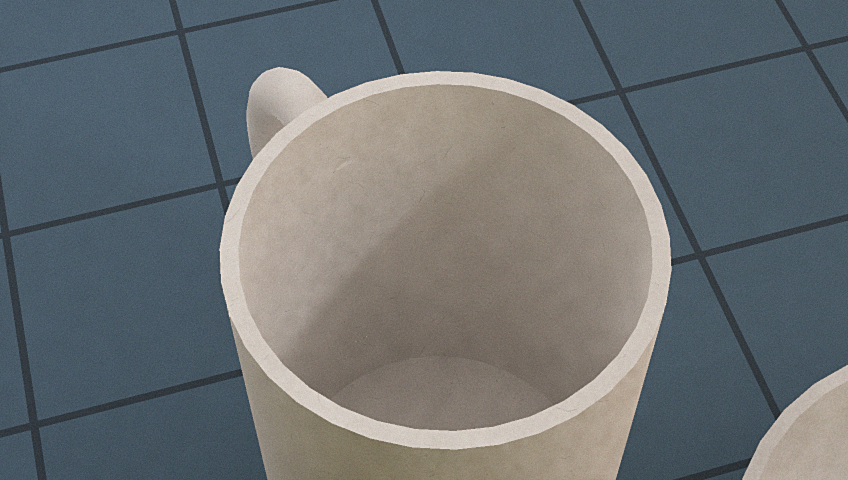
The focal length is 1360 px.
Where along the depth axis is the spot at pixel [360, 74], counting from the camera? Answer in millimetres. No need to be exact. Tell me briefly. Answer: Around 376 mm.
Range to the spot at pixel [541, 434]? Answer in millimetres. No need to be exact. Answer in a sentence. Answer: I'd estimate 203 mm.
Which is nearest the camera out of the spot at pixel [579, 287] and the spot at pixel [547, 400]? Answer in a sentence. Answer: I'd say the spot at pixel [579, 287].
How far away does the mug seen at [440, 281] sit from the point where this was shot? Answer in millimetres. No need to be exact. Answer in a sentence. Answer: I'd say 295 mm.
